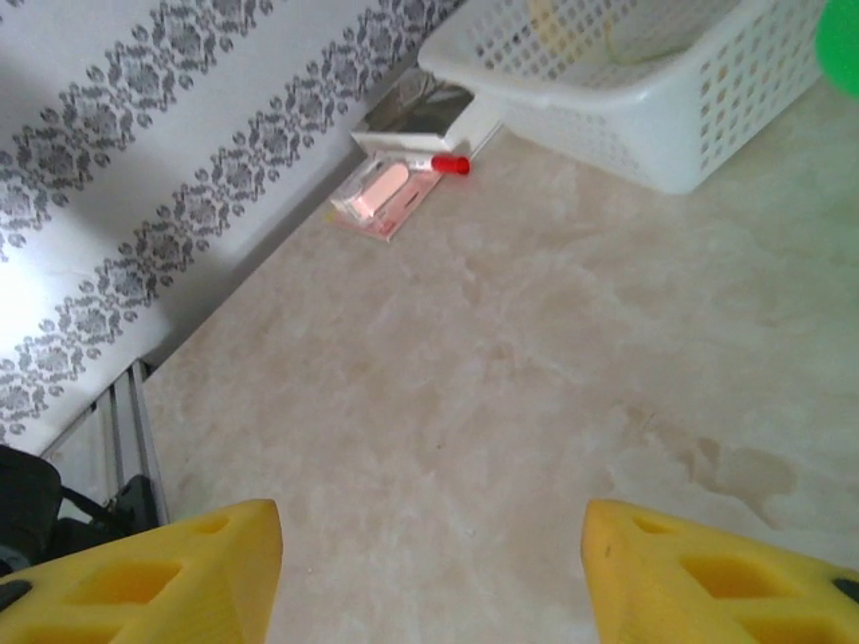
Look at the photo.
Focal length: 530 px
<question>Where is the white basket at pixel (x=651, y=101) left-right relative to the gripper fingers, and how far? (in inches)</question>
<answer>4 in right</answer>
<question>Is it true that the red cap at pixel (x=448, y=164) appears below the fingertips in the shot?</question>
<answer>No</answer>
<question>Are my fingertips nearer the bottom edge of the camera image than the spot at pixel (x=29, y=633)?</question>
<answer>No</answer>
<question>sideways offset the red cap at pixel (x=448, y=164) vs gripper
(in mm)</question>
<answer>18 mm right</answer>
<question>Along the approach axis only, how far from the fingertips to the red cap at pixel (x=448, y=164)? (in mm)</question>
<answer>Roughly 418 mm</answer>
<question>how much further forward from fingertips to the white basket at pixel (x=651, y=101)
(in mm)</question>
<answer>Roughly 186 mm</answer>
